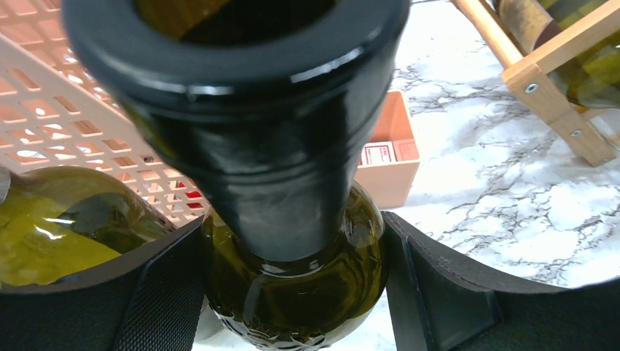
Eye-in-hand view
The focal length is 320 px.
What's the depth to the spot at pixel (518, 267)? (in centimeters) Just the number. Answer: 29.7
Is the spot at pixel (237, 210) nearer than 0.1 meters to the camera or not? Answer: yes
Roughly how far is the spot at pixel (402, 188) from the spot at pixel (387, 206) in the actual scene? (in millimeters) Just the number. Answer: 41
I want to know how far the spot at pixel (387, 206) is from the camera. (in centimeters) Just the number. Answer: 33.7
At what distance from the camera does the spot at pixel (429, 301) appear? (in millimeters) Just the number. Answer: 86
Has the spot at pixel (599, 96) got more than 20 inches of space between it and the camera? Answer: no
